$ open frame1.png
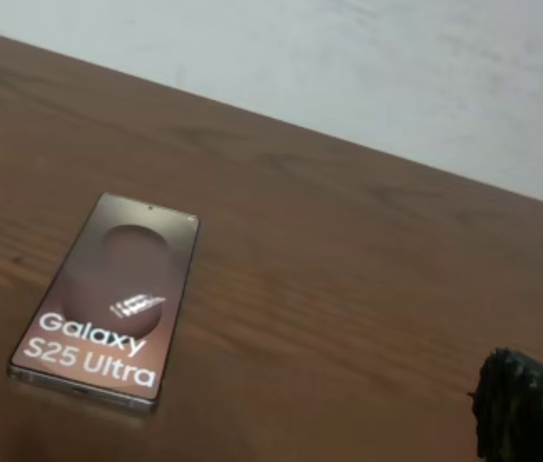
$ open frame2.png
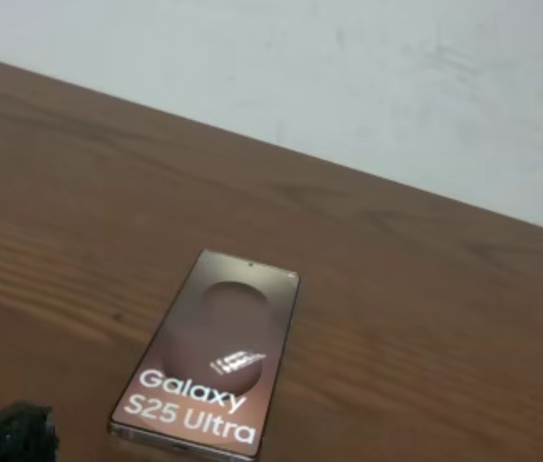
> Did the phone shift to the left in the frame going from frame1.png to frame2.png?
No
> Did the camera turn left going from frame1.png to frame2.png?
Yes
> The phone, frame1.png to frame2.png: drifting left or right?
Right
